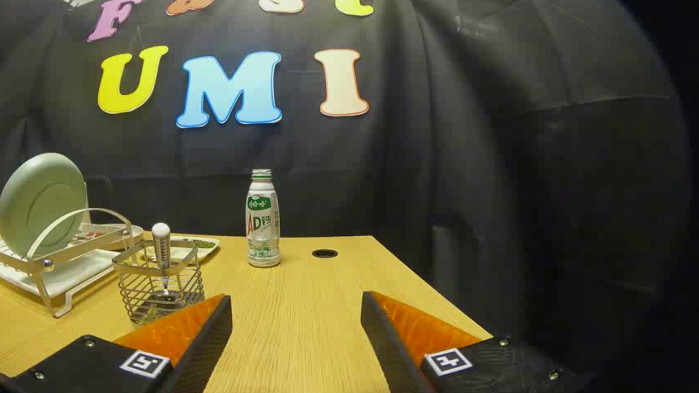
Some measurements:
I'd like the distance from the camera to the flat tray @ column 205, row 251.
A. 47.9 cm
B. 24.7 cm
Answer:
A. 47.9 cm
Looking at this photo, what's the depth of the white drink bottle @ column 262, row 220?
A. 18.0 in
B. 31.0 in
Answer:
A. 18.0 in
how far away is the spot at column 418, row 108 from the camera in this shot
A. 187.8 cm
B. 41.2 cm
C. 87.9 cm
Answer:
C. 87.9 cm
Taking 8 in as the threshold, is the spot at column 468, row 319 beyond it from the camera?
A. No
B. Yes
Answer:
B. Yes
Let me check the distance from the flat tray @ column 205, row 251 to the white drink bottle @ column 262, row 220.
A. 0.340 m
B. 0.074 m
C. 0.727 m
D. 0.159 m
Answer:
D. 0.159 m
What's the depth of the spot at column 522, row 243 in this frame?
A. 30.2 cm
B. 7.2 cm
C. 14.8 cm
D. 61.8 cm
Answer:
D. 61.8 cm
